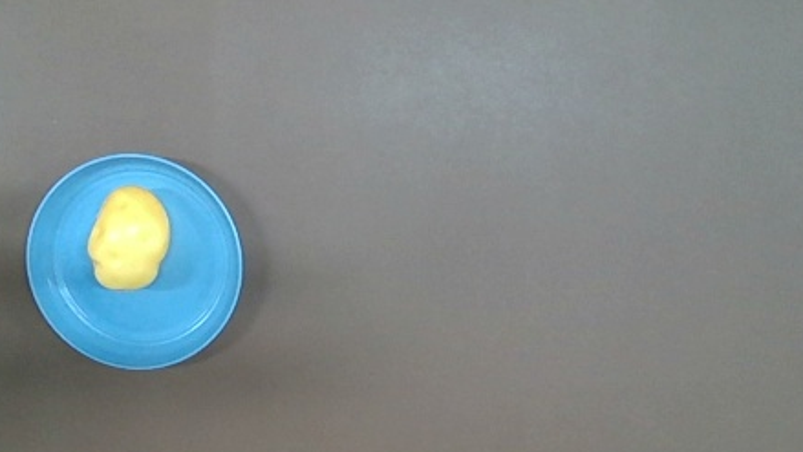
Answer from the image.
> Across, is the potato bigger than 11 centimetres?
Nope
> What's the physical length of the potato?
I make the potato about 9.4 centimetres.
